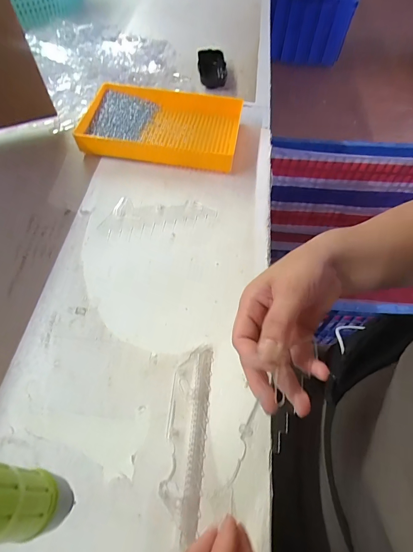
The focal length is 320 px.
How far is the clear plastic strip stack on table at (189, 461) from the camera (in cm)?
31.0
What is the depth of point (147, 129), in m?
0.505
